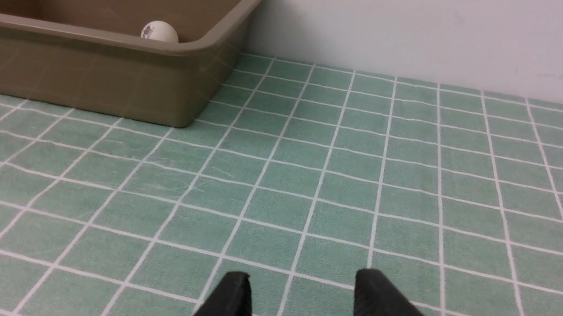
The box near <95, 38> appears at a camera distance of 0.378 m.
Looking at the surface at <82, 266> and the surface at <184, 185>, the one further back is the surface at <184, 185>.
Seen from the camera, the surface at <40, 205> lies at a depth of 0.348 m.
Of the surface at <383, 87> and the surface at <72, 247>, the one farther from the camera is the surface at <383, 87>.
Seen from the camera, the surface at <513, 31> lies at a depth of 0.525 m.
The depth of the surface at <183, 80> is 0.403 m.
